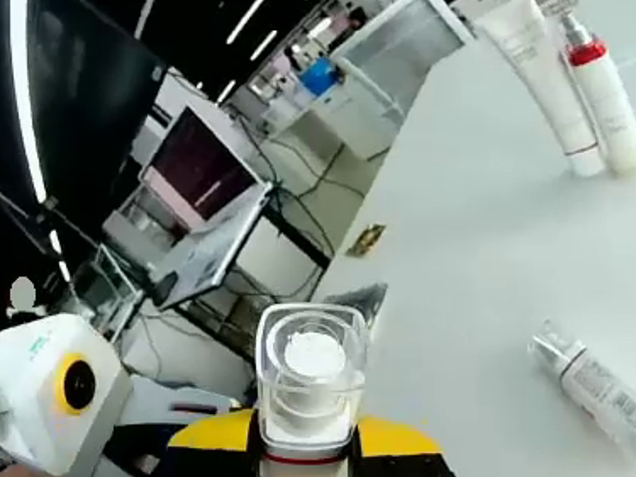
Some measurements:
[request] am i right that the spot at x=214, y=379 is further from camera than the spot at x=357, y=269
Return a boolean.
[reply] true
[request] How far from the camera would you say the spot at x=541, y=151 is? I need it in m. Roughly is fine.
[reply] 0.4
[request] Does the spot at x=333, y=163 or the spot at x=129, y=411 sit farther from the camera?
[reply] spot at x=333, y=163
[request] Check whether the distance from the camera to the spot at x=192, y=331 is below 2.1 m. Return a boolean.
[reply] true
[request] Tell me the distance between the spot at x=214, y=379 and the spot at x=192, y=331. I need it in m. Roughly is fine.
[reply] 0.3
